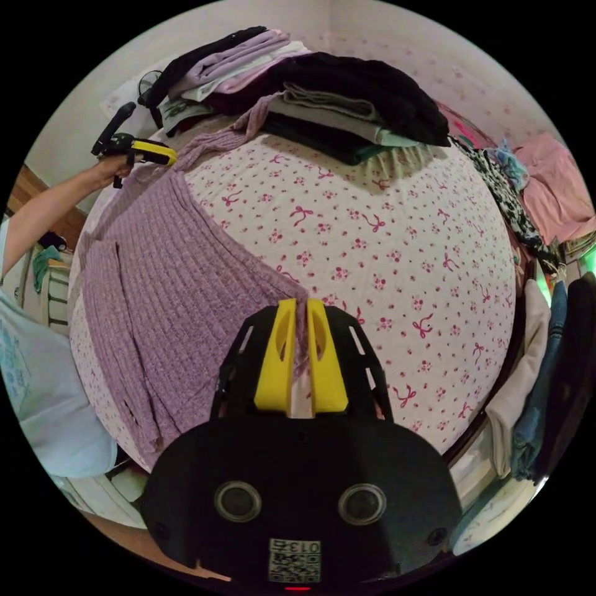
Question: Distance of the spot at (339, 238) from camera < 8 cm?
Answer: no

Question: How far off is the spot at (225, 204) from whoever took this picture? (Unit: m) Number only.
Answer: 0.206

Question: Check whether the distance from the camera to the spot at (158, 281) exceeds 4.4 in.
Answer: yes

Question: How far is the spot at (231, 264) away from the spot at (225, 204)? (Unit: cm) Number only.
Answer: 9.8

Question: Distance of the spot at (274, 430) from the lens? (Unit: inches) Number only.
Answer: 1.8

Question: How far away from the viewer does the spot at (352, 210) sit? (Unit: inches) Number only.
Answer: 7.6

